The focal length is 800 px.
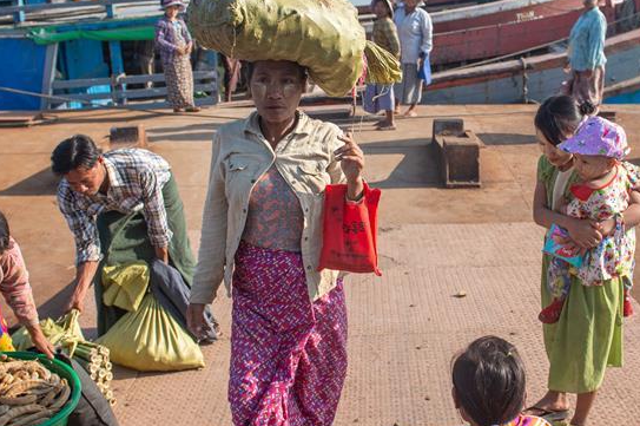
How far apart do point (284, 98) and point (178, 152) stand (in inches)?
236

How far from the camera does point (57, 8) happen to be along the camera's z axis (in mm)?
11037

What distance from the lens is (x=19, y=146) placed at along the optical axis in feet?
30.3

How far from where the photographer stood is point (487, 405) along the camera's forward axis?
6.33ft

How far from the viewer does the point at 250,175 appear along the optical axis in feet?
9.15

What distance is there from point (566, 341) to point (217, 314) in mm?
2238

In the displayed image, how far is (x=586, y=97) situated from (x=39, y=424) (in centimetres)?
730

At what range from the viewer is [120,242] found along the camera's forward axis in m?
3.97

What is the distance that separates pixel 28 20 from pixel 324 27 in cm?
1101

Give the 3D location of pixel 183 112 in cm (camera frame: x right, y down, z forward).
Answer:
(-185, -135, 1080)

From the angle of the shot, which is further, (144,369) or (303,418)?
(144,369)

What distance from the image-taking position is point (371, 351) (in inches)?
165

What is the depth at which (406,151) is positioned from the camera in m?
8.39

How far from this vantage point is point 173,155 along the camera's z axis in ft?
27.9

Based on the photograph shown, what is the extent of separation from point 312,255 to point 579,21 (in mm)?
6559

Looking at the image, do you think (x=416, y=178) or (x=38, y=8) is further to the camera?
(x=38, y=8)

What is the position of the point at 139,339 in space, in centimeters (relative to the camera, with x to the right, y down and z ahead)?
(-90, 63, 398)

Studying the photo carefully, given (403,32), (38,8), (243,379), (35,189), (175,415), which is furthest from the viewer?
(38,8)

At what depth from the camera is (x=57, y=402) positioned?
3.01 metres

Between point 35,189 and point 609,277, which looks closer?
point 609,277

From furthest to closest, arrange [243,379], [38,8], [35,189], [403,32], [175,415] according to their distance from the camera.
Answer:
1. [38,8]
2. [403,32]
3. [35,189]
4. [175,415]
5. [243,379]

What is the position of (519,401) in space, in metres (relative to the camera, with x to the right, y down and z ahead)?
(0.48, 0.45, 1.94)

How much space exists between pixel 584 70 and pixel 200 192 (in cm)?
429
